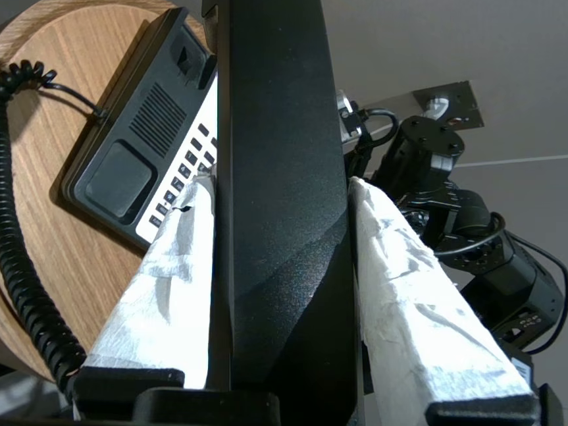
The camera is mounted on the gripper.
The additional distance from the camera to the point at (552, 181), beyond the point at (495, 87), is 210 mm.
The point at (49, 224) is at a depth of 334 mm.
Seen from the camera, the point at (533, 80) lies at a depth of 723 mm.
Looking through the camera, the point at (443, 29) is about 609 mm away.
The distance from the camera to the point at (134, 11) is 413 mm.
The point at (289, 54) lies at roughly 129 mm from the camera.
